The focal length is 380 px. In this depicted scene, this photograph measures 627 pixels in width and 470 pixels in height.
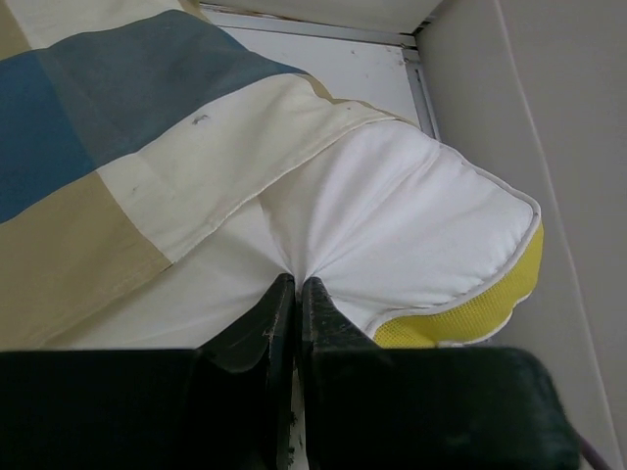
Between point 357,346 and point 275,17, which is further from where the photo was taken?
point 275,17

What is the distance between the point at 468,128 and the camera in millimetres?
683

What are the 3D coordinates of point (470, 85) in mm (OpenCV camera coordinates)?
(270, -271, 666)

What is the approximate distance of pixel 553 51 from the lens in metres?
0.55

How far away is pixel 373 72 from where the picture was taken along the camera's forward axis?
654 millimetres

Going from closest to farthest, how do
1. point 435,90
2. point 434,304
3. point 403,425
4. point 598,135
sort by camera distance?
point 403,425
point 434,304
point 598,135
point 435,90

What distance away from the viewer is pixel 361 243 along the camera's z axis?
161 millimetres

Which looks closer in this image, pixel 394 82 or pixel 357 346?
pixel 357 346

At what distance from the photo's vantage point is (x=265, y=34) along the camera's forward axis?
0.56m

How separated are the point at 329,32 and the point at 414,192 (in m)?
0.55

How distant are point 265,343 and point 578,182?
2.004 feet

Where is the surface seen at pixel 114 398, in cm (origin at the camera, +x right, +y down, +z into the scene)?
(-1.7, 1.3, 3.1)

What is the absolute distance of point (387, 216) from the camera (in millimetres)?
170

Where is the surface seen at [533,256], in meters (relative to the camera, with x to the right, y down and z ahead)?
(0.099, 0.007, 0.173)

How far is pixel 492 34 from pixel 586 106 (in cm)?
19.8

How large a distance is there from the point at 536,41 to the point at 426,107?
19.8cm

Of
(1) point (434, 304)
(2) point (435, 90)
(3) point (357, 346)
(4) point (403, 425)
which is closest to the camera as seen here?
(4) point (403, 425)

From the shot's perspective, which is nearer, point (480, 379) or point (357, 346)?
point (480, 379)

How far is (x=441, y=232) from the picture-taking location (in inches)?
6.79

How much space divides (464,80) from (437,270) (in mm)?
626

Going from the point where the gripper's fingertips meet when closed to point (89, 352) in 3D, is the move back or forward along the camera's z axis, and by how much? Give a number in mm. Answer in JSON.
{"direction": "back", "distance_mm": 115}

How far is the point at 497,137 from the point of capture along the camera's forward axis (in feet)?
2.10

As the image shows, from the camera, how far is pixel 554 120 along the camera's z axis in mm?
557

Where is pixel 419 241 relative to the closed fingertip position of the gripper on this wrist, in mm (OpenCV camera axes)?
(51, -16, 19)

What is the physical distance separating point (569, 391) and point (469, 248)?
59.6cm

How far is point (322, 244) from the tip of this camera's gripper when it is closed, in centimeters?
1.7

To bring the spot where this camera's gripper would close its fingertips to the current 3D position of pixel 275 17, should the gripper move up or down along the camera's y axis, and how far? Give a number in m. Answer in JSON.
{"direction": "up", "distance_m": 0.359}
